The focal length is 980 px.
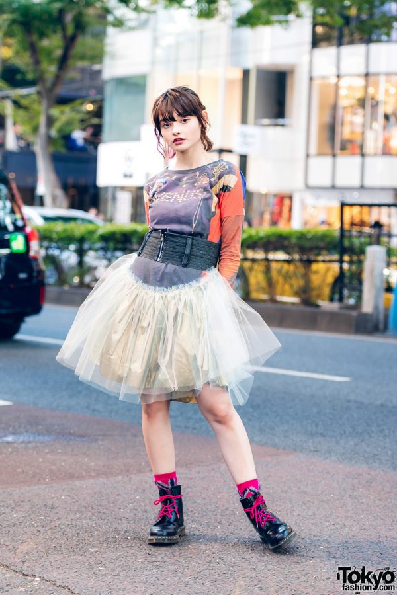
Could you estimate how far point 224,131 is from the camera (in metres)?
36.5

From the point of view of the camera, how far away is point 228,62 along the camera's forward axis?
114ft

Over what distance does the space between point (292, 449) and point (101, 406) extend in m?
1.98

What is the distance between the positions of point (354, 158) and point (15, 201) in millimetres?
24114

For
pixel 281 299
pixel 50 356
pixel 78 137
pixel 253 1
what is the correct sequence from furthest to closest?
pixel 78 137 → pixel 253 1 → pixel 281 299 → pixel 50 356

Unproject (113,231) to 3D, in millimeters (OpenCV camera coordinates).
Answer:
(-1485, -1161, 17156)

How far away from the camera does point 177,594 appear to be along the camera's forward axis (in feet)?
11.0

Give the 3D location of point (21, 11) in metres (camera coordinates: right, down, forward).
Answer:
(-4.58, -7.41, 25.45)

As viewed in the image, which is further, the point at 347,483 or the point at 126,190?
the point at 126,190

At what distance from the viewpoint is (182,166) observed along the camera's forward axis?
409cm

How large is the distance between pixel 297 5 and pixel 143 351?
50.5 ft

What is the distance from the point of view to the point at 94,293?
13.8 feet

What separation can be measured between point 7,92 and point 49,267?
77.3 ft

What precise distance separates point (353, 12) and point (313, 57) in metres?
7.20

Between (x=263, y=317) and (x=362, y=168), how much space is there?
20.1 m

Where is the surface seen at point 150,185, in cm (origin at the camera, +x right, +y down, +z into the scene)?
(-20, -47, 414)

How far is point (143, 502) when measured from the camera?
4605 millimetres

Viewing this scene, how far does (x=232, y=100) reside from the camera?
120 feet

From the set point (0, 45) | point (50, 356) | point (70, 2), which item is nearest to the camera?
point (50, 356)

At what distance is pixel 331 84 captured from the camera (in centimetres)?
3400

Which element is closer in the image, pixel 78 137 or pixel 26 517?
pixel 26 517

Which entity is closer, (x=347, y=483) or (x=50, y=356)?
(x=347, y=483)

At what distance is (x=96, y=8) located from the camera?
1053 inches
